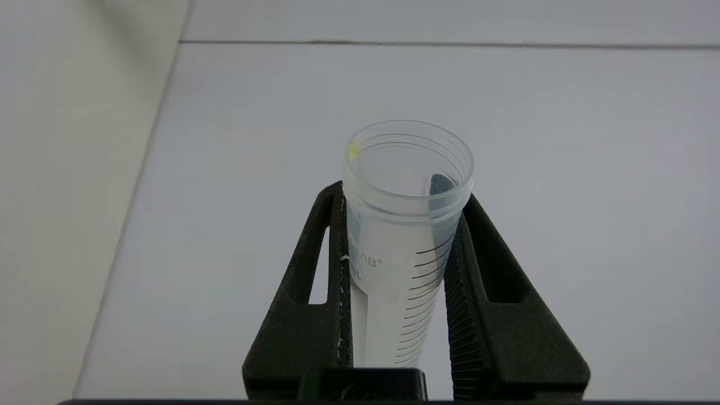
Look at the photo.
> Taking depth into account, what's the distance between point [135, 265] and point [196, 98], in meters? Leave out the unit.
0.182
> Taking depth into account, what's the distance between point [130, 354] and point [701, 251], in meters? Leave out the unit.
0.499
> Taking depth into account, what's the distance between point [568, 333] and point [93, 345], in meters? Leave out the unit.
0.405
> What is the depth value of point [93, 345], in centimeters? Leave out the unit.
31.8
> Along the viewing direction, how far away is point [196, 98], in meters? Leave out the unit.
0.392
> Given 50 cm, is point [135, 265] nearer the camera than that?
Yes.
